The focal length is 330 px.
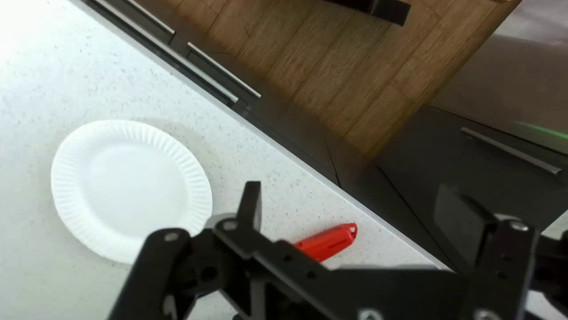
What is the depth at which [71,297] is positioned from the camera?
54.5cm

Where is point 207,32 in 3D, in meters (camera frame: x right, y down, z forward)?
(-0.316, -0.518, 1.308)

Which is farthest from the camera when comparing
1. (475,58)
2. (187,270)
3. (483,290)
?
(475,58)

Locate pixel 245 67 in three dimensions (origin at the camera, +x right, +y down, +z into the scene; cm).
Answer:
(-15.7, -35.9, 124.8)

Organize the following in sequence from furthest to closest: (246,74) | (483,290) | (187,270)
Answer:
(246,74), (187,270), (483,290)

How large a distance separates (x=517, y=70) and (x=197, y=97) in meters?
0.921

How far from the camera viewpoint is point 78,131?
447 mm

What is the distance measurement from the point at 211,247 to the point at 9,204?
1.804 ft

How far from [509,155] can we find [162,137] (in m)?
0.715

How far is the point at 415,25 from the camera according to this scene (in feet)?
4.182

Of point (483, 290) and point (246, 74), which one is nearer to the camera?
point (483, 290)

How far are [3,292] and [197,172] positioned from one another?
1.362 feet

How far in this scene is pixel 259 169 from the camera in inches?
18.21

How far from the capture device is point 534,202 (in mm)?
599

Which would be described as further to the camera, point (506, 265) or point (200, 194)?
point (200, 194)

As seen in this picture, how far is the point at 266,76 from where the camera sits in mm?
1352

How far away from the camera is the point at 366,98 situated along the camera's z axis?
1363 millimetres

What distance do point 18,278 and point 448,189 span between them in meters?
0.670

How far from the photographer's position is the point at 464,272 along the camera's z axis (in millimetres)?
610

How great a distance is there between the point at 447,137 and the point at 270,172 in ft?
2.452

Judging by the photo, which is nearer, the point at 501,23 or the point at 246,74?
the point at 246,74

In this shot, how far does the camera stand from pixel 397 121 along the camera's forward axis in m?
1.386

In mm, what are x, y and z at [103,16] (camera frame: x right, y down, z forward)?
(-258, -203, 458)
